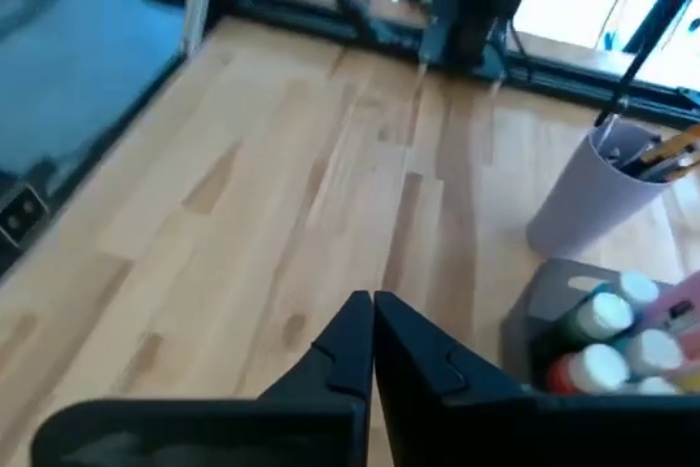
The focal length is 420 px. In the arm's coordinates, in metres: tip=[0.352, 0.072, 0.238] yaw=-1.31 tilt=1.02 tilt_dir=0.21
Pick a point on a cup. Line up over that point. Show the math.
Cup: pixel (606, 195)
Going straight down, the gripper lands at: (322, 464)
Offset right in the picture ≈ 0.225 m
Offset up in the picture ≈ 0.185 m
Picture right, in the arm's axes = (cos(yaw), sin(yaw)) = (cos(-1.31), sin(-1.31)) = (0.258, -0.966)
Picture up, in the arm's axes = (-sin(yaw), cos(yaw)) = (0.966, 0.258)
Move = offset right * picture right + offset up * picture up = 0.225 * (0.258, -0.966) + 0.185 * (0.966, 0.258) = (0.237, -0.170) m
Target = tip + move = (0.352, 0.072) + (0.237, -0.170) = (0.589, -0.098) m
Distance to move = sqrt(0.237^2 + (-0.170)^2) = 0.292 m
Lined up before moving (within 0.02 m)? 0.292 >= 0.02, so no
